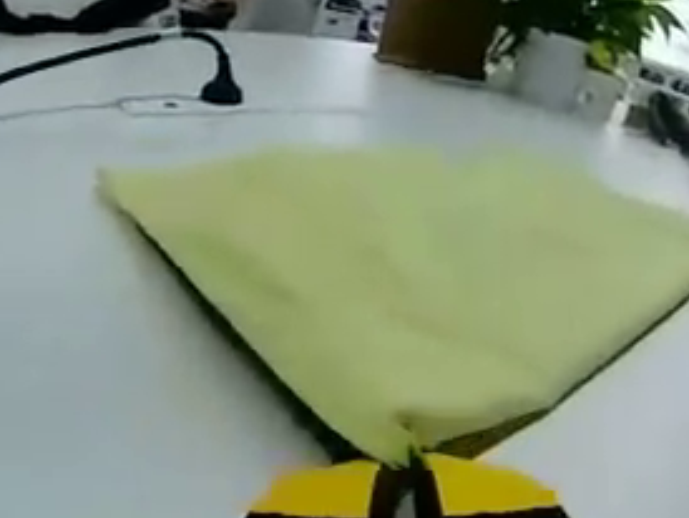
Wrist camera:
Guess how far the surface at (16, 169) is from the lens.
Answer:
about 0.248 m
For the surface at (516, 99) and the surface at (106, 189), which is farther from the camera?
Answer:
the surface at (516, 99)
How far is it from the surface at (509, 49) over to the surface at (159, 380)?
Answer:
about 0.915 m
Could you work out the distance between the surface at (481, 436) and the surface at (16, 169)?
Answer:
about 0.262 m
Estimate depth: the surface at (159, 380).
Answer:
about 0.144 m
